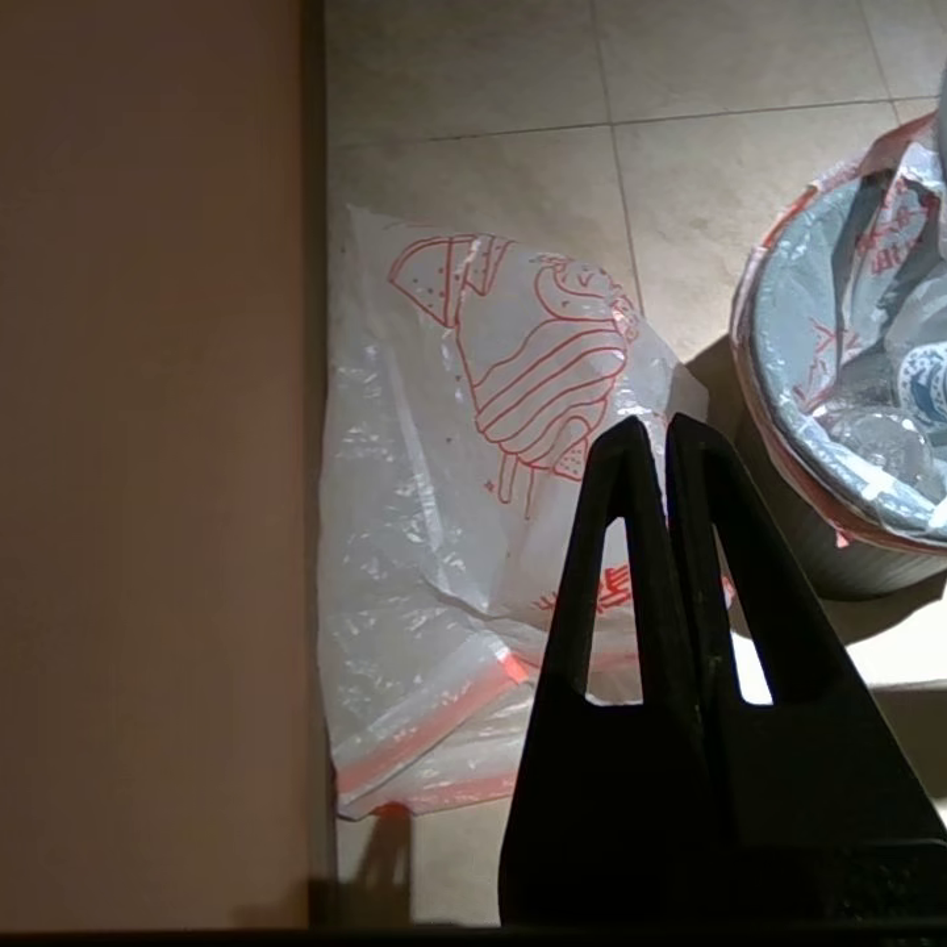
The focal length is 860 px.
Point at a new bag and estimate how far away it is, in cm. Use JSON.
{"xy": [450, 528], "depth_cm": 63.9}
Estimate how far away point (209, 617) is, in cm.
40.6
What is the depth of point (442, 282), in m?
0.665
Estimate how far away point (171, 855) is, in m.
0.335
